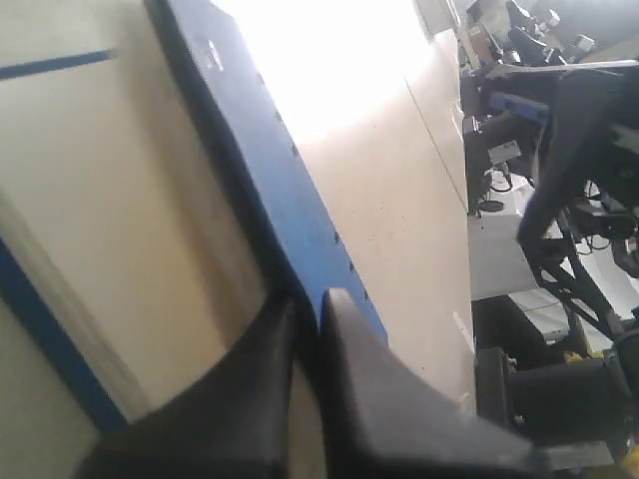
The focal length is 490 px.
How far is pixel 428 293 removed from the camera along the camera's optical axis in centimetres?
45.4

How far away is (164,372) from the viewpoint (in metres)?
0.171

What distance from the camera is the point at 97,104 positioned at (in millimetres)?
186

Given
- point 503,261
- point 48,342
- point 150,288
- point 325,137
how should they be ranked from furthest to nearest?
1. point 503,261
2. point 325,137
3. point 150,288
4. point 48,342

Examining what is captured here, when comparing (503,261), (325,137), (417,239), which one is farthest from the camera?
(503,261)

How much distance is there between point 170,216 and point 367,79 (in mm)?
382

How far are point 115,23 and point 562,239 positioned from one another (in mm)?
1329

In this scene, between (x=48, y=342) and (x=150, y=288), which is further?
(x=150, y=288)

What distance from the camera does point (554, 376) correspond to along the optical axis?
1.500 feet

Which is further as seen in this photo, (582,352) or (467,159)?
(582,352)

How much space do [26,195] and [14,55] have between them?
0.050m

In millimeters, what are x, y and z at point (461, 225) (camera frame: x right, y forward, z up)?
(203, 693, -11)

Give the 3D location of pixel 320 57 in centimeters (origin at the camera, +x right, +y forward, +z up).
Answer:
(0.3, 42.4, 13.8)

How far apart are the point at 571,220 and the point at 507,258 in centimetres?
19.6

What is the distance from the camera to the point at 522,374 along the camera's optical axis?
1.574 feet

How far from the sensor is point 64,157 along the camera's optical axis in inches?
6.55

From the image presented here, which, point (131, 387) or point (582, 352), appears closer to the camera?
point (131, 387)

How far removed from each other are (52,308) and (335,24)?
1.413ft

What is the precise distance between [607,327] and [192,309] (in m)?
1.383

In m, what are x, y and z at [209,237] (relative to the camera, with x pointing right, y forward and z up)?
(-0.047, 0.215, -0.009)

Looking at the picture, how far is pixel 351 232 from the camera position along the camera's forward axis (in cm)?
34.9

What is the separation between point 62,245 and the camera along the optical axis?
0.155 meters

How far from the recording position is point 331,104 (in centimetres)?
40.6
